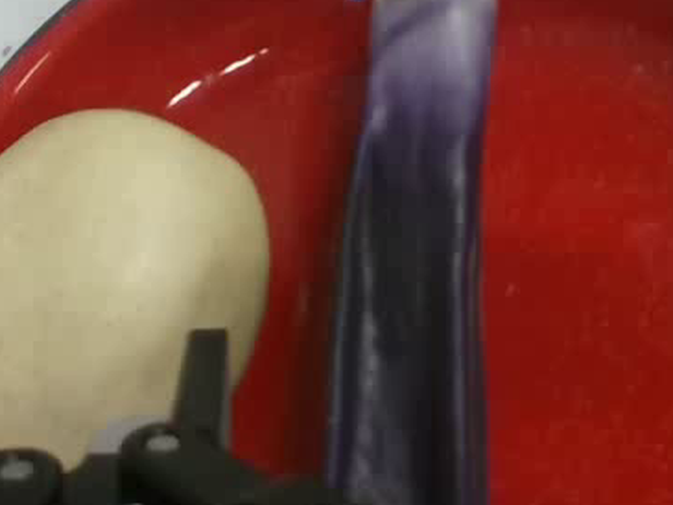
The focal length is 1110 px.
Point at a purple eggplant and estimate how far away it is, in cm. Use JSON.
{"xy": [404, 454], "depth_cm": 22.5}
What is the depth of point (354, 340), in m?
0.24
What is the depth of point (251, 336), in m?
0.25
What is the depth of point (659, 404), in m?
0.25
